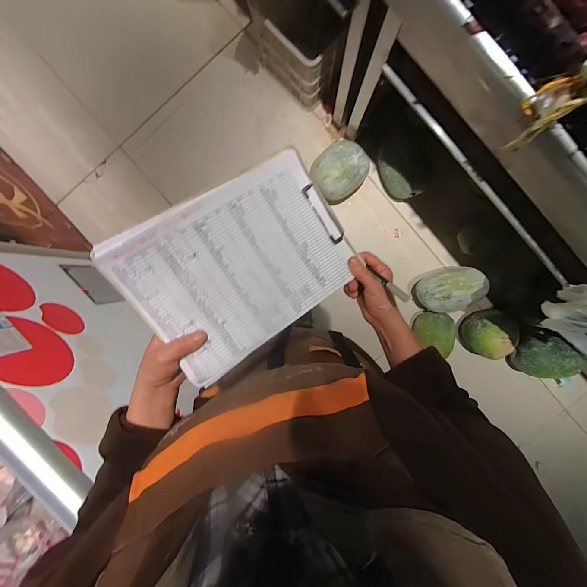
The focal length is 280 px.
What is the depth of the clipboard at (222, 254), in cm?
39.5
